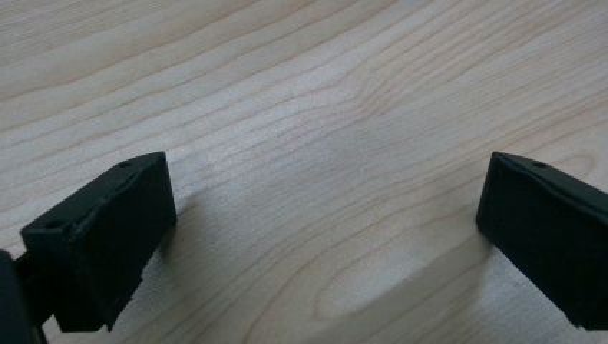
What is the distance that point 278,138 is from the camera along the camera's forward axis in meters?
0.107

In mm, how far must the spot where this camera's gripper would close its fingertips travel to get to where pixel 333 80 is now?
36

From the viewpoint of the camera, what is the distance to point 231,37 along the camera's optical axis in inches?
4.84

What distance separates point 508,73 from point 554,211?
77 millimetres

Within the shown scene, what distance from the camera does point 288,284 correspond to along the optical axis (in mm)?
89

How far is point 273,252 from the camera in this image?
0.305 ft

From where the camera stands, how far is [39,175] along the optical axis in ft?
0.330

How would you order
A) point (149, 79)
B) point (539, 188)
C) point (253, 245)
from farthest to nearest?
point (149, 79), point (253, 245), point (539, 188)

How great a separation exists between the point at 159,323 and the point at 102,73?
9.2 centimetres

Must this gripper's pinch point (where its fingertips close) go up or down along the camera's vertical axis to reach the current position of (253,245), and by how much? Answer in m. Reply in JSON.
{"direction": "down", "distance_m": 0.020}

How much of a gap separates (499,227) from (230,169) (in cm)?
7.9

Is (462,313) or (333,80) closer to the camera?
(462,313)

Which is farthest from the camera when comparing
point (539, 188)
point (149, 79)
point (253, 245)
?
point (149, 79)

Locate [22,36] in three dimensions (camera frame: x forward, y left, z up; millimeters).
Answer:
(122, 111, 53)

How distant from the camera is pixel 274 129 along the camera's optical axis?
108 millimetres

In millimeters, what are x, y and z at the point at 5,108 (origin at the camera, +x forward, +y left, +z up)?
(110, 106, 23)

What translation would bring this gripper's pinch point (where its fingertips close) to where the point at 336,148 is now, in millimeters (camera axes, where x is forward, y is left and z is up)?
(-6, -1, 10)

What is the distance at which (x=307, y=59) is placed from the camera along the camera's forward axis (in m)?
0.120

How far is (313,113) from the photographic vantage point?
111mm

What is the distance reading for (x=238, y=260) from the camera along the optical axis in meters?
0.092

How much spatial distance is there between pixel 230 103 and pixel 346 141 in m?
0.044

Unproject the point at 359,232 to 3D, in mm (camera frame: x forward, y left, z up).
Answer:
(95, -17, -19)

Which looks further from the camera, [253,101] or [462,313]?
[253,101]

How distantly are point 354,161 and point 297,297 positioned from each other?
0.152 ft

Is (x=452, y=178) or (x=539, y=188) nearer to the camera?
(x=539, y=188)

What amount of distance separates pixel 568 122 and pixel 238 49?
0.410ft

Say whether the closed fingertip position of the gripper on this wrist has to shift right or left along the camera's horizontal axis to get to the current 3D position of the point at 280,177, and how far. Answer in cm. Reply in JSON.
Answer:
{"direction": "left", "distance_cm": 1.8}
